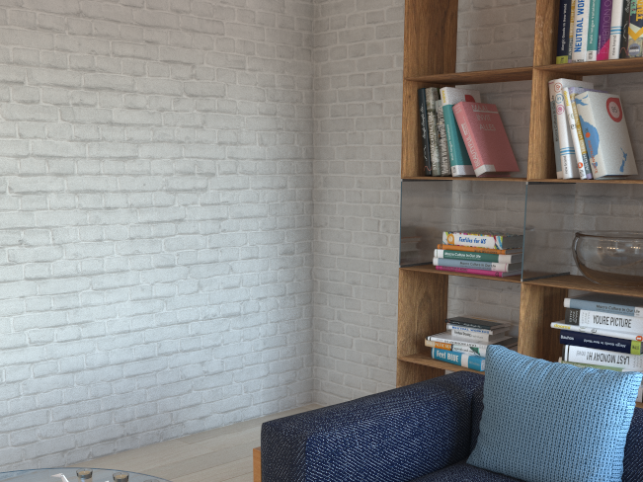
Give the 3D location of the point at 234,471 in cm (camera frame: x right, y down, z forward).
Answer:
(-40, 106, 387)

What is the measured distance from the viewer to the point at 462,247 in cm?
377

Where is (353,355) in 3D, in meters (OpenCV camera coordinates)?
(0.18, 0.64, 4.78)

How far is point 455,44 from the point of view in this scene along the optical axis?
411cm

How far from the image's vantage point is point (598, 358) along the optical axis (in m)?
3.30

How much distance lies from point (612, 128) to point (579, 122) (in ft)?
0.48

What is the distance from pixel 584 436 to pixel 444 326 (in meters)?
1.75

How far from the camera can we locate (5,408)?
147 inches

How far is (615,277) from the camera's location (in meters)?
3.25

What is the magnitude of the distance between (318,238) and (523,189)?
4.53 feet

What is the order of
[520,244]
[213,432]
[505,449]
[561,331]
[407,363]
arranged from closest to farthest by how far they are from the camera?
1. [505,449]
2. [561,331]
3. [520,244]
4. [407,363]
5. [213,432]

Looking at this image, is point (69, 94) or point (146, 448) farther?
point (146, 448)

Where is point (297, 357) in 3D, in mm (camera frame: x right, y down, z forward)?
(-137, 668, 4922)

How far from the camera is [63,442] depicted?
3928 mm

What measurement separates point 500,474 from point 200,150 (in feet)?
7.83

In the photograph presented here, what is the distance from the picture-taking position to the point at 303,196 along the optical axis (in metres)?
4.88

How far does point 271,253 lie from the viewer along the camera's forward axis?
474 centimetres

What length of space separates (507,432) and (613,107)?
4.85ft

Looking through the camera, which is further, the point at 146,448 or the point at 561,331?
the point at 146,448

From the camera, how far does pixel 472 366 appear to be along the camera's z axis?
373 cm

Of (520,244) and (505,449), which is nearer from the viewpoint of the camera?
(505,449)

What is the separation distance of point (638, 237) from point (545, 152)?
1.75 ft

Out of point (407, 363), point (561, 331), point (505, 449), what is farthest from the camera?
point (407, 363)
